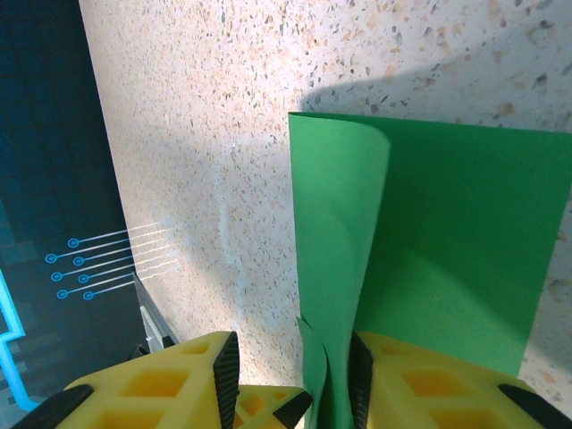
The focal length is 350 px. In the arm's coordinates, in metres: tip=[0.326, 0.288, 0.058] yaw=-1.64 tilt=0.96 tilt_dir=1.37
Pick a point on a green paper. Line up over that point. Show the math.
Green paper: at (466, 223)
Where the gripper would land: (403, 292)
Gap right in the picture ≈ 0.017 m
Gap up in the picture ≈ 0.030 m
Picture right, in the arm's axes = (cos(yaw), sin(yaw)) = (cos(-1.64), sin(-1.64)) = (-0.069, -0.998)
Picture up, in the arm's axes = (-sin(yaw), cos(yaw)) = (0.998, -0.069)
Move = gap right * picture right + gap up * picture up = 0.017 * (-0.069, -0.998) + 0.030 * (0.998, -0.069) = (0.029, -0.019) m
New position = tip + move = (0.326, 0.288) + (0.029, -0.019) = (0.355, 0.269) m
Length of the move = sqrt(0.029^2 + (-0.019)^2) = 0.035 m
Lined up before moving (within 0.02 m)? 0.035 >= 0.02, so no
